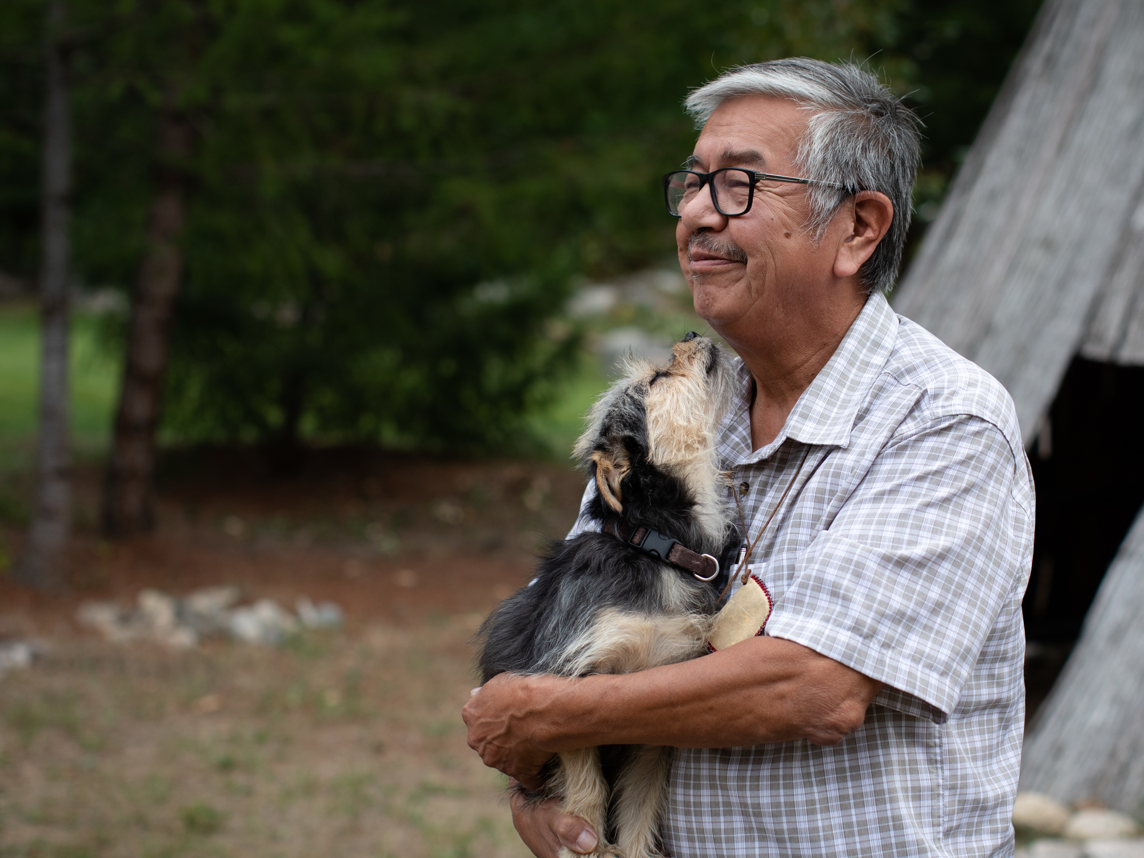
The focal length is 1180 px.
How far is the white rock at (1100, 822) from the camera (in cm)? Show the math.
Edges: (1063, 828), (1137, 824)
Real size: about 31.8 cm
Apparent size = sqrt((1137 - 1063)^2 + (828 - 824)^2) = 74 px
Depth = focal length * real size / apparent size = 1180 * 31.8 / 74 = 507.1 cm
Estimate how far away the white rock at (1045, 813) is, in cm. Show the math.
Edges: (1014, 804), (1068, 819)
Real size: about 24.9 cm
Apparent size = sqrt((1068 - 1014)^2 + (819 - 804)^2) = 56 px
Depth = focal length * real size / apparent size = 1180 * 24.9 / 56 = 524.7 cm
